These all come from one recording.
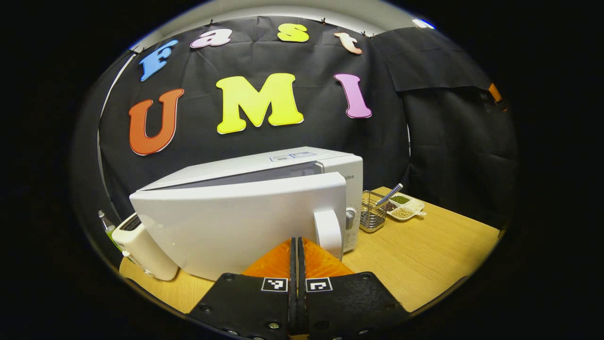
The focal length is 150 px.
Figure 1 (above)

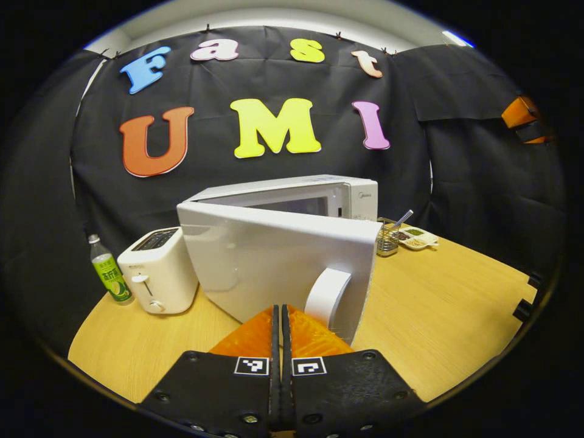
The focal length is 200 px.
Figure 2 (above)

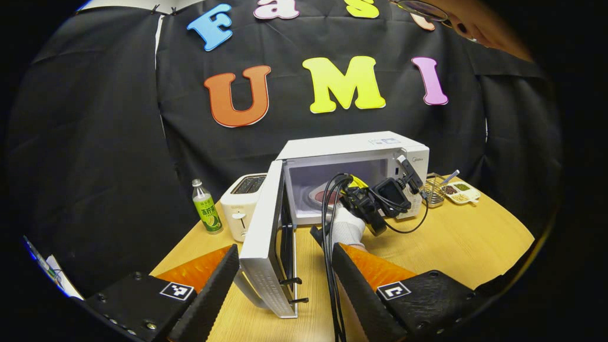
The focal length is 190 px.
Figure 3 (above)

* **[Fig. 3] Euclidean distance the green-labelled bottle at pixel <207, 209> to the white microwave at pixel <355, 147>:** 468 millimetres.
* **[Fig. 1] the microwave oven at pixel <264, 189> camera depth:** 134 millimetres.
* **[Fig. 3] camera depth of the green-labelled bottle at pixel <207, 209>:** 496 millimetres.
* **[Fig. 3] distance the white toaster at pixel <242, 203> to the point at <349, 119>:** 588 millimetres.
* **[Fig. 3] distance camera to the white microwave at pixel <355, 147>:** 484 millimetres.
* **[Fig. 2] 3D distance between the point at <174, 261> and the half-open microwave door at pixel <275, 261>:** 262 millimetres.
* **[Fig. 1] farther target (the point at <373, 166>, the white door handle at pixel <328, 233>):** The point at <373, 166>.
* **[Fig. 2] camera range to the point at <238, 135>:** 636 millimetres.
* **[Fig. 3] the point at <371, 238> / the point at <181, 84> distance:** 1011 millimetres.
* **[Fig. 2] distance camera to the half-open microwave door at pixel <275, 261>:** 167 millimetres.
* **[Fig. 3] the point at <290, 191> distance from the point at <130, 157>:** 702 millimetres.
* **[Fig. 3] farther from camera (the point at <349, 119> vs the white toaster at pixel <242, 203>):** The point at <349, 119>.
